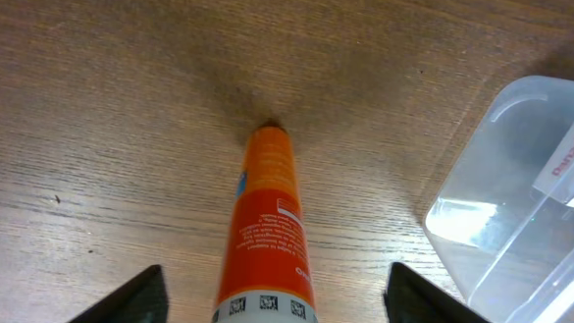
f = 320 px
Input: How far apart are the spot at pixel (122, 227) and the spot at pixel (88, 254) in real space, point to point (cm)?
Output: 3.8 cm
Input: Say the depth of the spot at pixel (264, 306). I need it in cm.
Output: 6.6 cm
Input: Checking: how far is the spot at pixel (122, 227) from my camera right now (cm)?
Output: 21.2 cm
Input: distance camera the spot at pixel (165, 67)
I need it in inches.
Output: 6.8 in
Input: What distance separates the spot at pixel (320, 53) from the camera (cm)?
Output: 17.2 cm
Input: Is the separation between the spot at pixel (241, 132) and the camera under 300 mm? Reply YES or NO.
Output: YES
